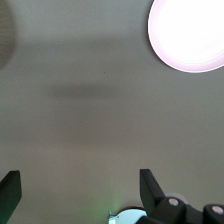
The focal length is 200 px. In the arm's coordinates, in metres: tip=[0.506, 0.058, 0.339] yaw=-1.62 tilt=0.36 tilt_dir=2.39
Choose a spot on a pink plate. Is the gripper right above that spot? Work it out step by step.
Pink plate: pixel (204, 20)
Where the gripper would land: (121, 71)
Offset right in the image ≈ 0.157 m
Offset up in the image ≈ 0.110 m
Image right, in the arm's axes = (cos(yaw), sin(yaw)) = (cos(-1.62), sin(-1.62)) = (-0.049, -0.999)
Image up, in the arm's axes = (-sin(yaw), cos(yaw)) = (0.999, -0.049)
Move = offset right × image right + offset up × image up = 0.157 × (-0.049, -0.999) + 0.110 × (0.999, -0.049) = (0.102, -0.162) m
Target = tip + move = (0.506, 0.058) + (0.102, -0.162) = (0.608, -0.104) m
Distance to move = √(0.102² + (-0.162)²) = 0.191 m
Lined up (within 0.02 m)? 0.191 ≥ 0.02, so no
